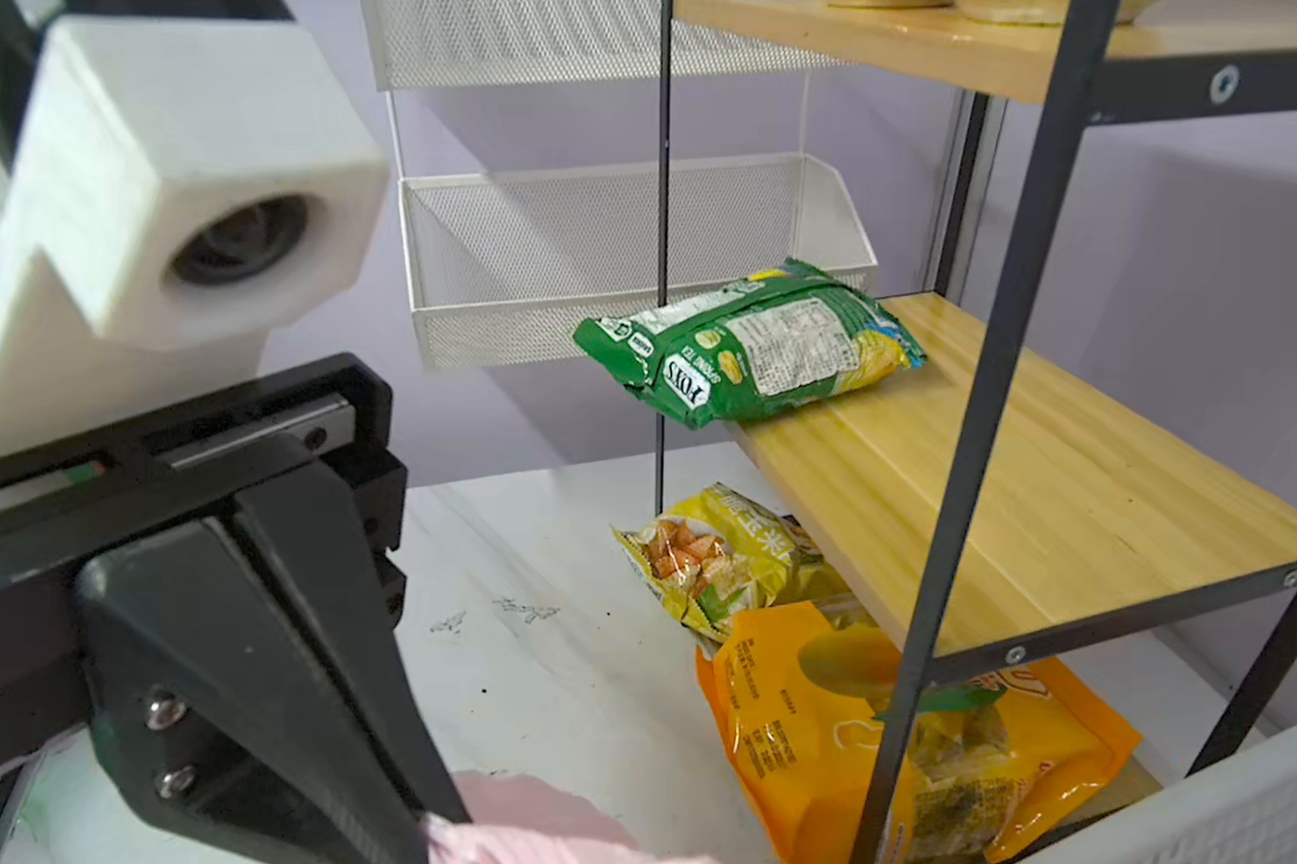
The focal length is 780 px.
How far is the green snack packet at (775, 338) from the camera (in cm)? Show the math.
True size ≈ 14.5 cm
Edge pixels: (621, 384), (881, 307)
Size in the image = √((881 - 621)² + (384 - 307)²) = 271 px
Distance from the camera = focal length × true size / size in the image = 780 × 14.5 / 271 = 41.7 cm
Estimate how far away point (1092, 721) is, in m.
0.377
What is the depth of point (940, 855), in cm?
36.7
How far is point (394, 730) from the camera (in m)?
0.130
